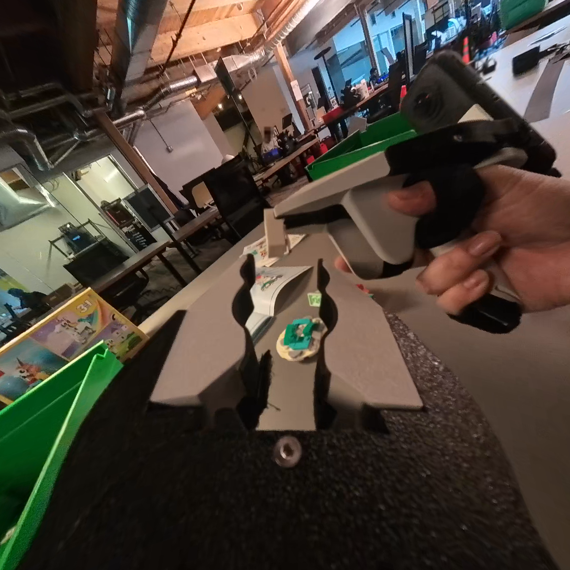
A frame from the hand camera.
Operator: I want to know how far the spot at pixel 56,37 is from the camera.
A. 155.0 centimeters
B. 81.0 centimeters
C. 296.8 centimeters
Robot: C.
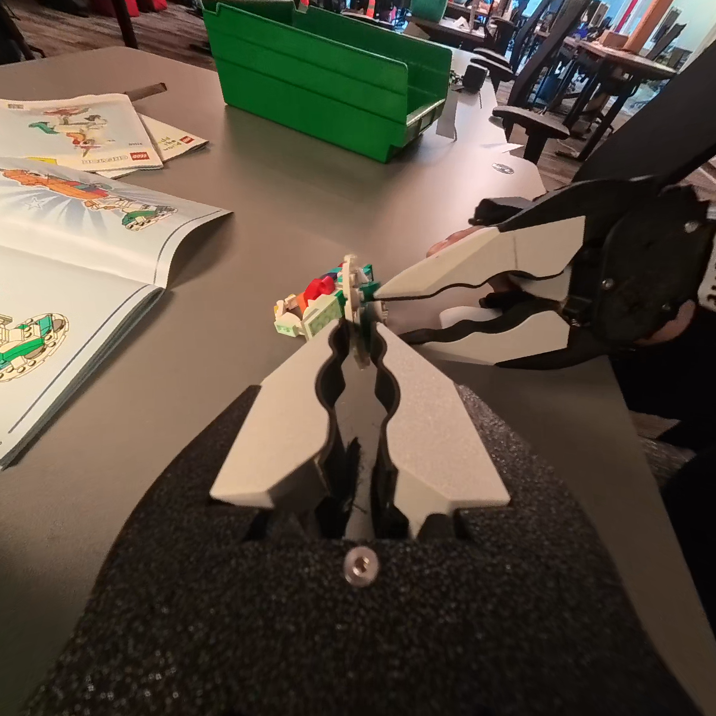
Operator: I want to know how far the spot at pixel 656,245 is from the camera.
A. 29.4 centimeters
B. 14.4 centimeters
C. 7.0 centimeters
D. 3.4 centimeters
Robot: B.
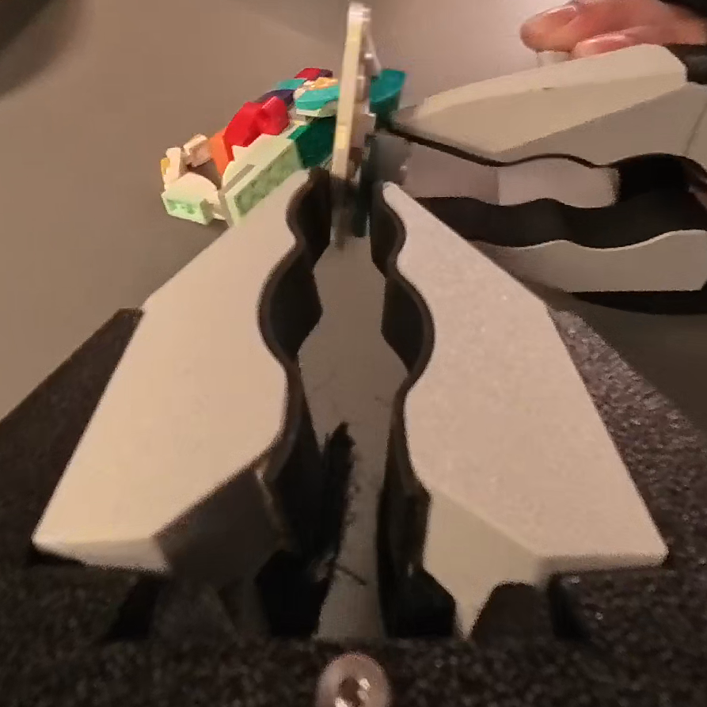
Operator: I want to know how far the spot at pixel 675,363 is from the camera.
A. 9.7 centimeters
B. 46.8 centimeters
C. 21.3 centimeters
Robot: C.
